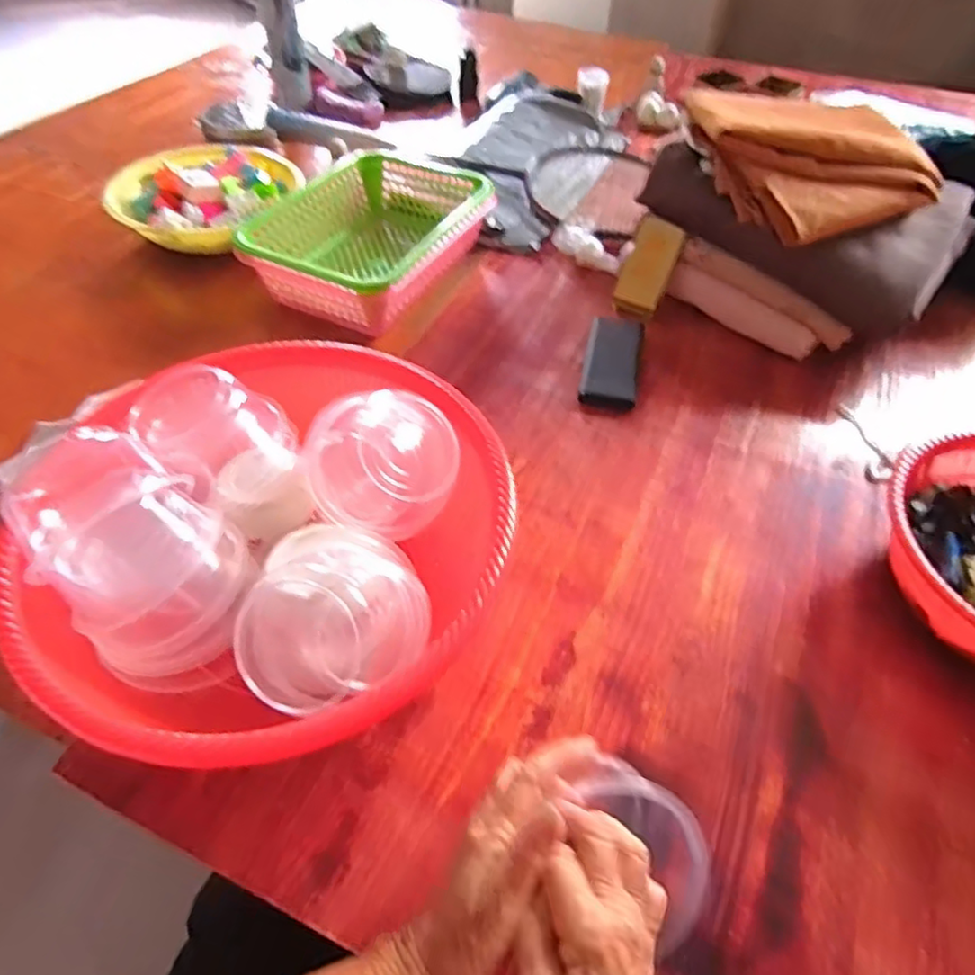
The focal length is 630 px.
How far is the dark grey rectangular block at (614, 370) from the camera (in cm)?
72.5
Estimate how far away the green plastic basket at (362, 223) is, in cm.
81.5
